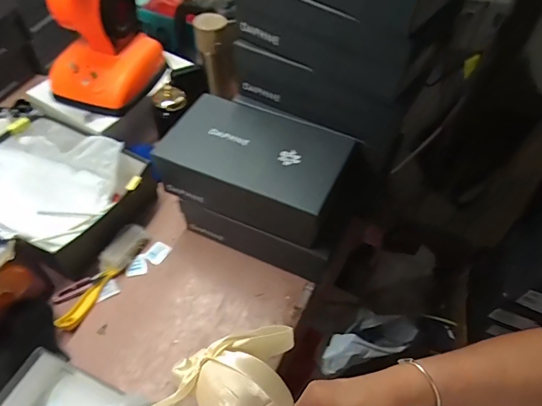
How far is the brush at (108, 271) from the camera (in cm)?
72.9
